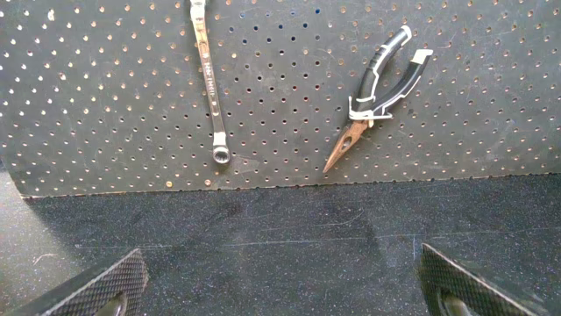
Query: Give the distance from the end effector fingertips to the pliers. (in m)
Result: 0.240 m
Query: By how much should the gripper move forward to bring its tips level with the silver wrench in m?
Result: 0.230 m
Query: Is the arm lined up on the silver wrench, give or take 0.044 m? Answer yes or no.
Result: No
Query: Can you see if the pegboard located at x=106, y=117 is left of the fingertips? Answer yes or no.
Result: Yes
